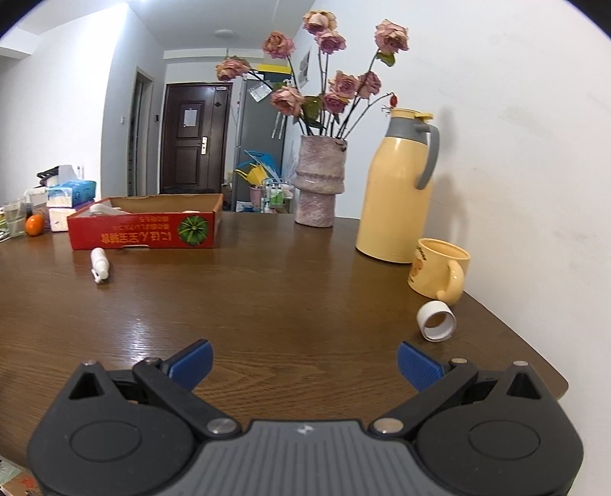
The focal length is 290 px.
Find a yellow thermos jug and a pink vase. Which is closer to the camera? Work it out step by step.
Yellow thermos jug: pixel (397, 193), depth ~ 50.8 cm
Pink vase: pixel (321, 168), depth ~ 67.3 cm
Comparison: 50.8 < 67.3
Closer: yellow thermos jug
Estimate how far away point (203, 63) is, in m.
3.543
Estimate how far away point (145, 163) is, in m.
3.485
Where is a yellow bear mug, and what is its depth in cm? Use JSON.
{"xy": [440, 266], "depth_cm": 40.5}
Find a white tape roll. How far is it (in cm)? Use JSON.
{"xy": [440, 333], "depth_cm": 32.3}
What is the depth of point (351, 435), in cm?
5.2
